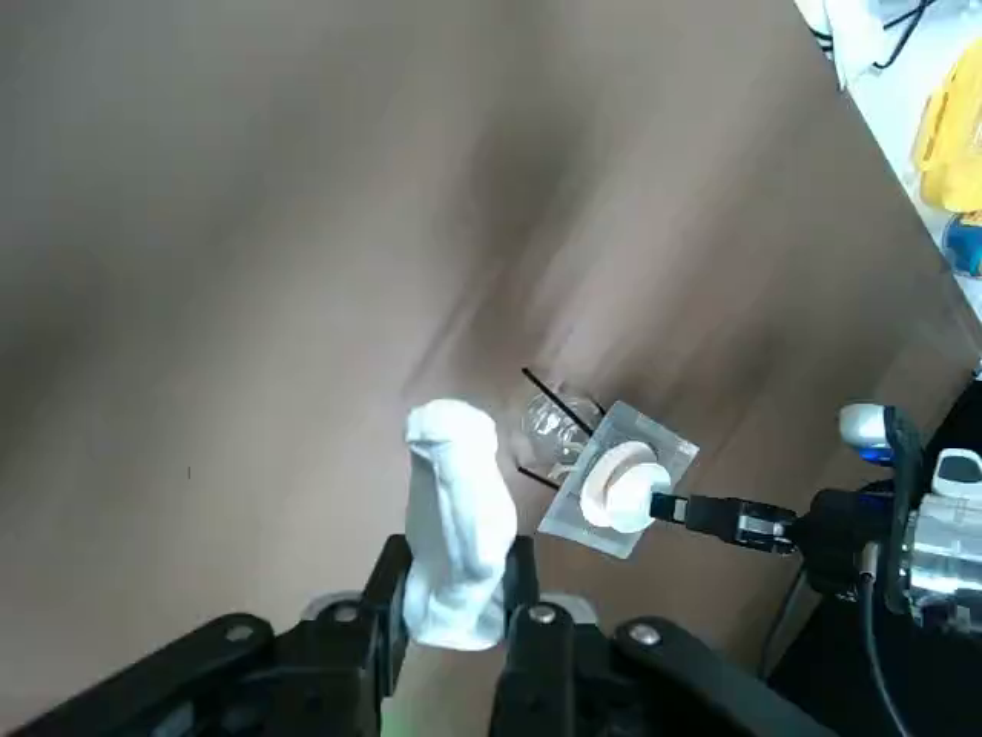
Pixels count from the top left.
Q: Jaw opening for the clay sample located at (454, 518)?
Options: 53mm | 27mm | 103mm | 202mm
A: 27mm
